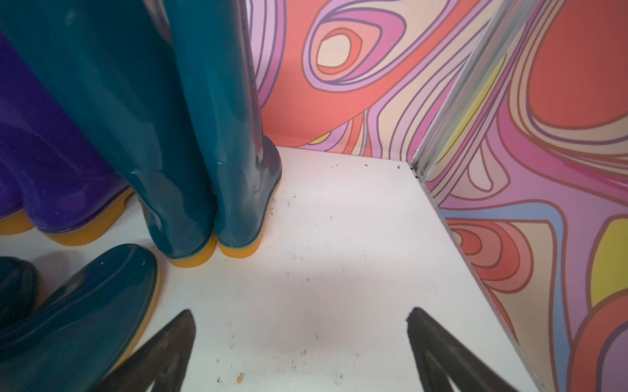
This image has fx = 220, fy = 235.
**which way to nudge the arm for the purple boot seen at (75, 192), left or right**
left

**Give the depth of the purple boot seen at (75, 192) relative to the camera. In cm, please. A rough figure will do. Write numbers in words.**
twenty-four centimetres

